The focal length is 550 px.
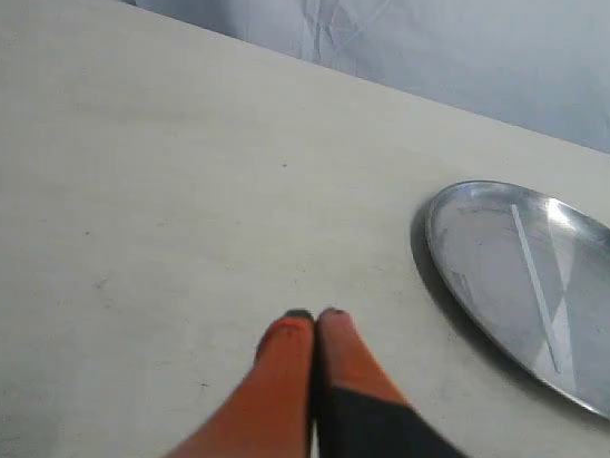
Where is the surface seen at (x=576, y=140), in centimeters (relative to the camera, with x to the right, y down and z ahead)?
(45.7, -14.9, 92.0)

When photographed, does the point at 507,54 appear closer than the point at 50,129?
No

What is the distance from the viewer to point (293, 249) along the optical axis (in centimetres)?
40.1

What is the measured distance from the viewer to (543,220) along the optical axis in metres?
0.549

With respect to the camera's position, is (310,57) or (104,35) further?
(310,57)

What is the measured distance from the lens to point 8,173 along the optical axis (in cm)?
36.6

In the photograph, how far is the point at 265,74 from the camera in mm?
599

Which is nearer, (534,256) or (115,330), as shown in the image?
(115,330)

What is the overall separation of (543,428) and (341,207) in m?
0.215

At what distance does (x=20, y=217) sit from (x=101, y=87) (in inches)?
6.92

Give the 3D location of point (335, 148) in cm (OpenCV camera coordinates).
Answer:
(3.0, -7.8, 52.9)

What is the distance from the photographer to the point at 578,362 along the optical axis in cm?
41.3

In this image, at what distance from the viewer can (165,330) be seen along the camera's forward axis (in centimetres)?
31.6

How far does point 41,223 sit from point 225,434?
0.312 meters

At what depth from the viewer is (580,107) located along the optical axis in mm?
880

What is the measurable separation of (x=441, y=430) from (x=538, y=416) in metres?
0.078

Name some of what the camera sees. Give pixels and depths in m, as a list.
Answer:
- plate (481, 295): 0.431 m

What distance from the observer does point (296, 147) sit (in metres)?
0.507
